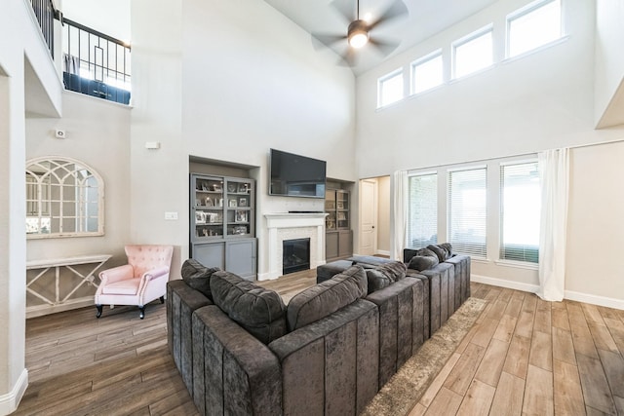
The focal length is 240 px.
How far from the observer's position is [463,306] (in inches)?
130

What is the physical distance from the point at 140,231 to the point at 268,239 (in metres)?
2.05

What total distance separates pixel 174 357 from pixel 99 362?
67 cm

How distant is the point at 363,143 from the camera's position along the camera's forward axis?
649cm

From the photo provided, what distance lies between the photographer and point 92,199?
3404 mm

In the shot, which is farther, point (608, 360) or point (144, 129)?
point (144, 129)

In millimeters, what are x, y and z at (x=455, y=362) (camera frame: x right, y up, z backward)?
(1253, -1351, -2090)

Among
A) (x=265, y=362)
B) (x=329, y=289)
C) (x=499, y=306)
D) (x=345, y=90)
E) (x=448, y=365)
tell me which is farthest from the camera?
(x=345, y=90)

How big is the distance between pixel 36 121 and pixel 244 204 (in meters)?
2.92

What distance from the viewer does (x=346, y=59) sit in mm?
3256

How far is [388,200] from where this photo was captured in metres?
7.47

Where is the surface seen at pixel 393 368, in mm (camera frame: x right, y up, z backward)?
(639, -1263, -1883)

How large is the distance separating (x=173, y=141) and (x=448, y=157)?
504cm

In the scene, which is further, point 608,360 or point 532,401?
point 608,360

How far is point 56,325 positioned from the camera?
276 centimetres

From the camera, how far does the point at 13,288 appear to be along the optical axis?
64.3 inches

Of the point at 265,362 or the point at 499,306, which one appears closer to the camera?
the point at 265,362

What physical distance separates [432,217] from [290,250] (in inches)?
125

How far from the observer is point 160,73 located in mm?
3660

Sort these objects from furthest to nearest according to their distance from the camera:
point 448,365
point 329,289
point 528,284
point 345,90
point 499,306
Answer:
point 345,90, point 528,284, point 499,306, point 448,365, point 329,289

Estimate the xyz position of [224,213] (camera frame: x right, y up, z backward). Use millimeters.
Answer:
(-1551, -104, -4262)

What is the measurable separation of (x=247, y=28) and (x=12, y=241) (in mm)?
4574

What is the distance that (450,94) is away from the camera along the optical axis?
489cm
